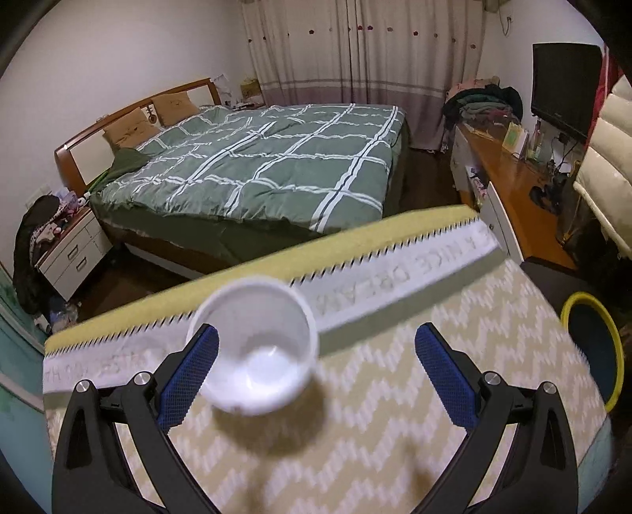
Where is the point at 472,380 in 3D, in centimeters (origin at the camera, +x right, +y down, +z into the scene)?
(5.3, 4.0, 6.1)

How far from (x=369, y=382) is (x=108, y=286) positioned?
1800 mm

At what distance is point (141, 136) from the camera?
4.577 feet

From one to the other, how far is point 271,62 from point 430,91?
1934mm

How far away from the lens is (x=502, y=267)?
0.745 feet

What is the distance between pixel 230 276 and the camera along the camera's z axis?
233 millimetres

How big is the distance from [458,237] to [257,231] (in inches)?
21.51

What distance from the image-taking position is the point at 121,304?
112.2 cm

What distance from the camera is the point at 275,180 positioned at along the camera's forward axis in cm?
75.9

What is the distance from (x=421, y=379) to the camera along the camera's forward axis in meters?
0.17

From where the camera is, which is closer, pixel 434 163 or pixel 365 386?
pixel 365 386

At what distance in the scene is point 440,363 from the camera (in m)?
0.08

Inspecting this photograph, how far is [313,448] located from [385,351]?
0.323 ft

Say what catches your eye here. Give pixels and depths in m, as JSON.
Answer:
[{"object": "counter", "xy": [356, 415], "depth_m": 0.152}]

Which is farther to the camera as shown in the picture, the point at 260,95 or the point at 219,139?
the point at 260,95

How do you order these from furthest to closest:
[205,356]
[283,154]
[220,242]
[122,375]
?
1. [283,154]
2. [220,242]
3. [122,375]
4. [205,356]

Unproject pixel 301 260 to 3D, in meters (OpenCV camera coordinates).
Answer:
(-0.012, 0.000, 0.234)

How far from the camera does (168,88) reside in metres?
1.65
